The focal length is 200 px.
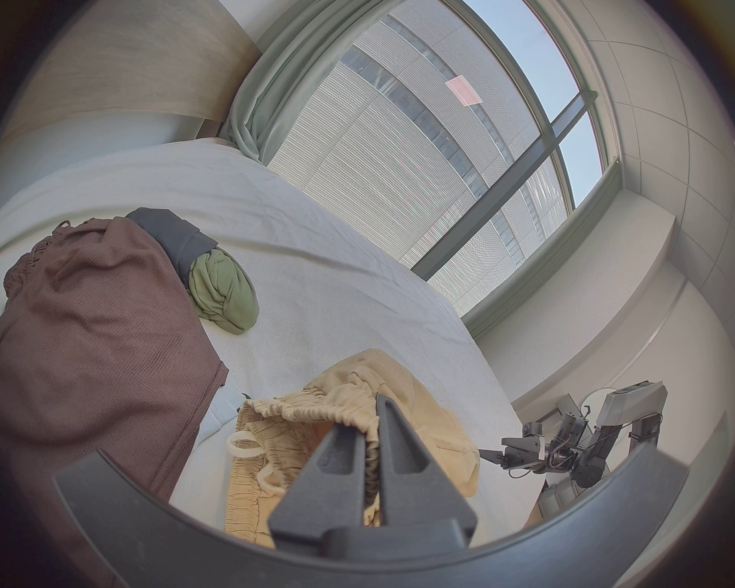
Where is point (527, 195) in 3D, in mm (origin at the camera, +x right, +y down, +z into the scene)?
(1340, -823, 1249)

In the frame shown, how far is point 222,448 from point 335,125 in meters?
1.33

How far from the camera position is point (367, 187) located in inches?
45.68

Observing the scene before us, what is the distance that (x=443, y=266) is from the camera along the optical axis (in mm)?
1527

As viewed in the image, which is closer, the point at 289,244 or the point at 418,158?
the point at 289,244

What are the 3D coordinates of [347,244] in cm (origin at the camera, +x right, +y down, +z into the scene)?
(-8.0, -21.5, 83.3)

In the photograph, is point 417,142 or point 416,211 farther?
point 416,211

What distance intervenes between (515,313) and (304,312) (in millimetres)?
2220

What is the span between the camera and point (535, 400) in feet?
5.22

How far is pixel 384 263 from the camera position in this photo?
3.395ft

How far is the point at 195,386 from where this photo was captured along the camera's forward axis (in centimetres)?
14.2

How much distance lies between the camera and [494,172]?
1.19 metres

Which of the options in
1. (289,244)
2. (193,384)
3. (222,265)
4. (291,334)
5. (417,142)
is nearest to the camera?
(193,384)

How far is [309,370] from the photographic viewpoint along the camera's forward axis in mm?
285

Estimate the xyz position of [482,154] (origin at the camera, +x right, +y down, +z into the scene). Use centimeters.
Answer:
(82.8, -99.4, 110.1)

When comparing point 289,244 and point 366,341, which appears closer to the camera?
point 366,341

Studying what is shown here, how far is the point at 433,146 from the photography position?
41.11 inches

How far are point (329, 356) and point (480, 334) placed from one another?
208.5 centimetres

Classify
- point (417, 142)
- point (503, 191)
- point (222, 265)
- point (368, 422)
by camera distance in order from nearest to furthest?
point (368, 422)
point (222, 265)
point (417, 142)
point (503, 191)

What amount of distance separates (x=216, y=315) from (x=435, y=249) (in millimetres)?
1530

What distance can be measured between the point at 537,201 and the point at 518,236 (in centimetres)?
36.0

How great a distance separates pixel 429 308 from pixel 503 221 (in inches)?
43.14

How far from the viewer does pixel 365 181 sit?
1.13 metres
